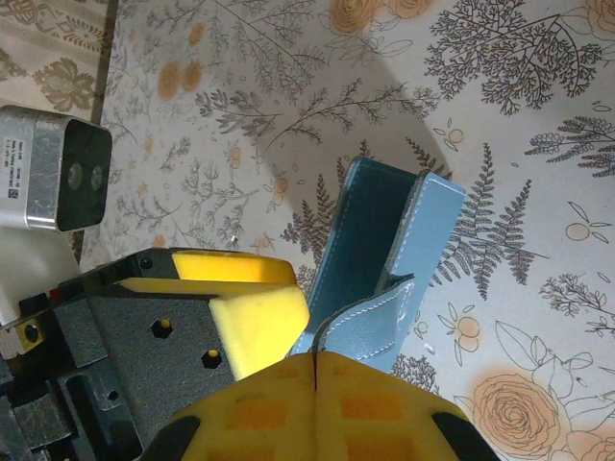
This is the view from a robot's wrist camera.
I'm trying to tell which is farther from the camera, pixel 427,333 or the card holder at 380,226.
Pixel 427,333
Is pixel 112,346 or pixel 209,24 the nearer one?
Pixel 112,346
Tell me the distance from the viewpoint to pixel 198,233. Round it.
33 cm
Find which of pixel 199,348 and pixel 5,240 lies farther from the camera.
Pixel 5,240
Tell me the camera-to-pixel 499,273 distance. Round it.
18 cm
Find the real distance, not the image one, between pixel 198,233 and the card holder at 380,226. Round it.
22 cm
